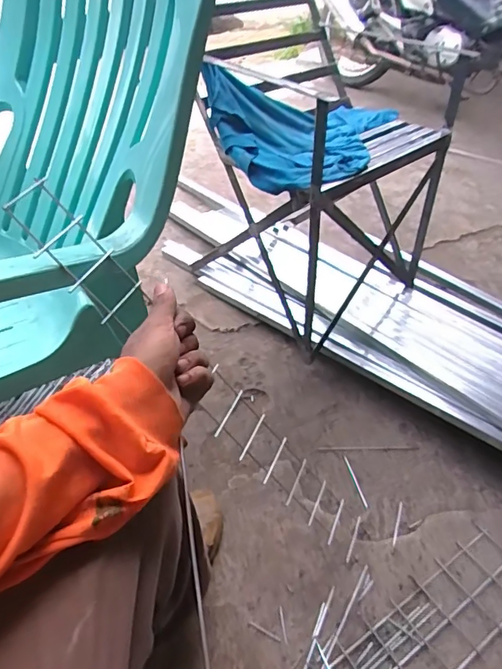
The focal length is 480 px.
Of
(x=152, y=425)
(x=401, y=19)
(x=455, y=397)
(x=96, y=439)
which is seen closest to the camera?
(x=96, y=439)

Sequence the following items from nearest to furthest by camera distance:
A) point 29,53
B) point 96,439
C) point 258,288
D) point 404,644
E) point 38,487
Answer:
point 38,487 < point 96,439 < point 404,644 < point 29,53 < point 258,288

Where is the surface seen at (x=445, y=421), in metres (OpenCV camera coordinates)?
(0.405, 0.182, 0.994)

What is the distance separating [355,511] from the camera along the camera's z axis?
2.861 feet

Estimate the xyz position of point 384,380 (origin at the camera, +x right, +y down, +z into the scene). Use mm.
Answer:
(296, 101, 1057)

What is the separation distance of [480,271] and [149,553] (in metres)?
1.37

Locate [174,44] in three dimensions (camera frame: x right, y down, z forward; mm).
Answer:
(-106, -402, 663)

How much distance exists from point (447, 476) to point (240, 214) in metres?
1.06

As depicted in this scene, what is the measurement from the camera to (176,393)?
1.296 ft

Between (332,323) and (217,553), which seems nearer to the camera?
(217,553)

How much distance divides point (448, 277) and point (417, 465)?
635mm

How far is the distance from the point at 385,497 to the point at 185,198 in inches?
48.84

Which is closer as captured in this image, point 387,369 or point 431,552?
point 431,552

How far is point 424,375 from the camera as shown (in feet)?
3.33

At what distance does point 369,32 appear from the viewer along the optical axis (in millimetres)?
2430

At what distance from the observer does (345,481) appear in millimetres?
921

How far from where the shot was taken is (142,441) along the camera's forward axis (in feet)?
1.10

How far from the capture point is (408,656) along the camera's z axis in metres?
0.71

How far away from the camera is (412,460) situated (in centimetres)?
95.3

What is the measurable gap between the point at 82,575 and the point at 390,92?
9.265 feet

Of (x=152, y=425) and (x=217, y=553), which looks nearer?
(x=152, y=425)

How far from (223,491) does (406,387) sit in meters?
0.45

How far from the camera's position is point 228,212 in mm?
1631
